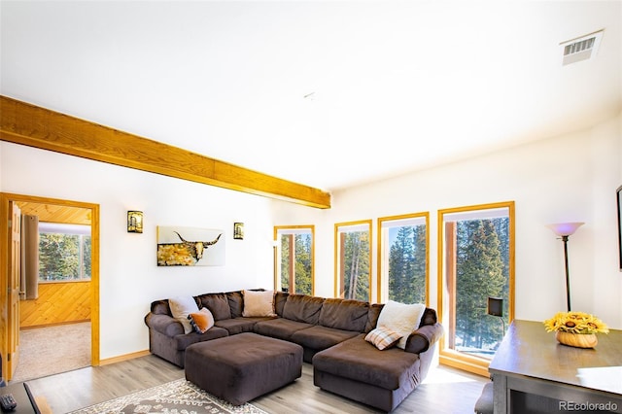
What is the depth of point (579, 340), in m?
2.148
